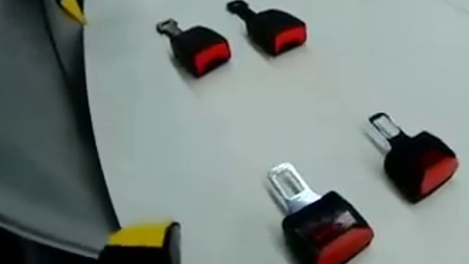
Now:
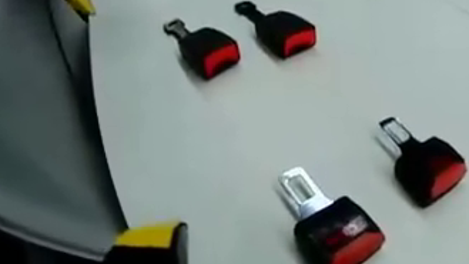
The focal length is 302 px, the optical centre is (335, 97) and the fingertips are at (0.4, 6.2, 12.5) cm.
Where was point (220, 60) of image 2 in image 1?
[211, 58]
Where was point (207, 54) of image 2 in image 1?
[198, 52]
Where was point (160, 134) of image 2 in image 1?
[152, 133]
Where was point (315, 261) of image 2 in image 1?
[303, 257]
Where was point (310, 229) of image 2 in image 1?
[298, 224]
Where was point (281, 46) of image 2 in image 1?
[272, 43]
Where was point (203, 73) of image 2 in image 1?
[194, 71]
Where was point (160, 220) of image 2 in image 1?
[152, 219]
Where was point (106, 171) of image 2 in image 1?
[99, 172]
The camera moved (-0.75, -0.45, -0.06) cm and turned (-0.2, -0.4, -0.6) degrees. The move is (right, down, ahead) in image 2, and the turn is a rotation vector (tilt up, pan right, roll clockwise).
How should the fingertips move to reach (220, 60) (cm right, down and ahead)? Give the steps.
In image 1: (211, 58)
Lens distortion: small
Without the rotation = (211, 58) rotated by (0.2, 0.4, 0.6) degrees = (214, 56)
Shift in x = 214 − 220 = -6 px, too small to triangulate
Depth ≈ 30.1 cm
Right of the camera ≈ -12.2 cm
Down from the camera ≈ -3.9 cm
Offset = (right, down, depth) − fingertips = (-12.2, -3.9, 30.1) − (0.4, 6.2, 12.5) = (-12.6, -10.1, 17.6) cm
Between the fingers? no
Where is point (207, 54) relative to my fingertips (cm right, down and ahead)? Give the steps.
In image 1: (198, 52)
Lens distortion: too large to triangulate
Depth ≈ 28.8 cm
Right of the camera ≈ -13.2 cm
Down from the camera ≈ -4.3 cm
Offset = (right, down, depth) − fingertips = (-13.2, -4.3, 28.8) − (0.4, 6.2, 12.5) = (-13.6, -10.5, 16.3) cm
Between the fingers? no
